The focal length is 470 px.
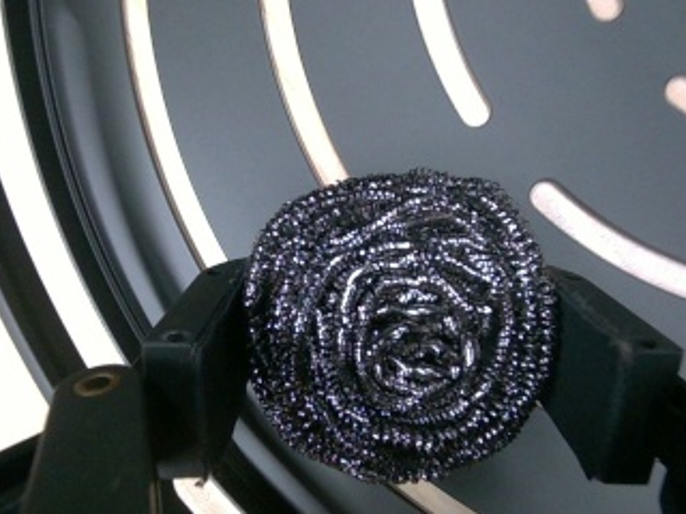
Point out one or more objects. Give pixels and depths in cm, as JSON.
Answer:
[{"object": "dark quarter-round slotted basket", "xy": [637, 129], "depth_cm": 11.7}, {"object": "round steel wool scourer", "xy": [399, 333], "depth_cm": 6.7}]

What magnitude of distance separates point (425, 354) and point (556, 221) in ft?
0.233

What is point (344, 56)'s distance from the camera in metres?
0.126

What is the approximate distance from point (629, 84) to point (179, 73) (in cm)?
12.0

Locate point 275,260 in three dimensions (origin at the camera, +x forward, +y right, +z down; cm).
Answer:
(7.3, -1.1, 0.1)

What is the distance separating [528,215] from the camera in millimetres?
120

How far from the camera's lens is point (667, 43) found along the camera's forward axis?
115mm

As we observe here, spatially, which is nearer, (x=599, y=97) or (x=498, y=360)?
(x=498, y=360)

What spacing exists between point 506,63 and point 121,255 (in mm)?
119

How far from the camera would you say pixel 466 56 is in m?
0.122

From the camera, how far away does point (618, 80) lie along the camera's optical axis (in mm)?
117

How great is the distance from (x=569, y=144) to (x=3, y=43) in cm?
16.1

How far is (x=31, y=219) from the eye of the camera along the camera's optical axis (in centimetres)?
13.8

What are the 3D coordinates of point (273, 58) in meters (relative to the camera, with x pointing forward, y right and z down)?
(0.128, -0.019, -0.055)

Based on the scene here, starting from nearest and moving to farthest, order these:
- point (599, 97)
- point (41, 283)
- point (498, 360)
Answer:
point (498, 360), point (599, 97), point (41, 283)

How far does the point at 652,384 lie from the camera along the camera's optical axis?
2.53 inches

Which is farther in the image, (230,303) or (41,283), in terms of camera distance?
(41,283)

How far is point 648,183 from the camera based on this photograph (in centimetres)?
11.7
